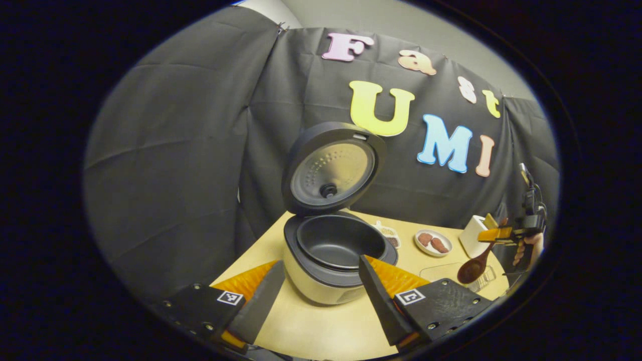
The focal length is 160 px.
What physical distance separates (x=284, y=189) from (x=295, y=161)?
0.252 feet

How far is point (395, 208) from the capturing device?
2.750 ft

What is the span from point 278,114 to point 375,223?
0.81 meters

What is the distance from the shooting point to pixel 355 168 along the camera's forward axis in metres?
0.39

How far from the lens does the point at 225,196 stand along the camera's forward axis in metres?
0.73

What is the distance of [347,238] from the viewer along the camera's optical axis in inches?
17.67

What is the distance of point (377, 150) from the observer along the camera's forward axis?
0.33 metres

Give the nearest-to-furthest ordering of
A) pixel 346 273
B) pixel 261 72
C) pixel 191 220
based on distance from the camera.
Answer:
pixel 346 273 → pixel 191 220 → pixel 261 72

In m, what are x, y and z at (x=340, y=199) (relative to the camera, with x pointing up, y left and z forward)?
(-0.043, -0.052, 0.446)

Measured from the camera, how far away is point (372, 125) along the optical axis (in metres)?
0.73

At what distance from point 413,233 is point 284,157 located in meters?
0.82

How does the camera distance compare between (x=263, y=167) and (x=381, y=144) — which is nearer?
(x=381, y=144)

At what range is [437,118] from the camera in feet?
2.13

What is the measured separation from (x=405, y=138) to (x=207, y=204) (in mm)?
1073

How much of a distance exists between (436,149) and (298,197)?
2.657ft

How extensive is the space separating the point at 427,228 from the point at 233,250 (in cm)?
115.8

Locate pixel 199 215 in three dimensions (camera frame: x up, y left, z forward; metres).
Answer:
(-0.163, 0.581, 0.589)

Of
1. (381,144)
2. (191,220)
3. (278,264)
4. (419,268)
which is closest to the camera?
(278,264)

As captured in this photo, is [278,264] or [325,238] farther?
[325,238]

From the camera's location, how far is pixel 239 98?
652 millimetres

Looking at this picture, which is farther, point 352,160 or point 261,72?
point 261,72

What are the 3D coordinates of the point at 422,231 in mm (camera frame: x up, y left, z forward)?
(-266, -511, 667)

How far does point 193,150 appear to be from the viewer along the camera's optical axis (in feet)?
1.68
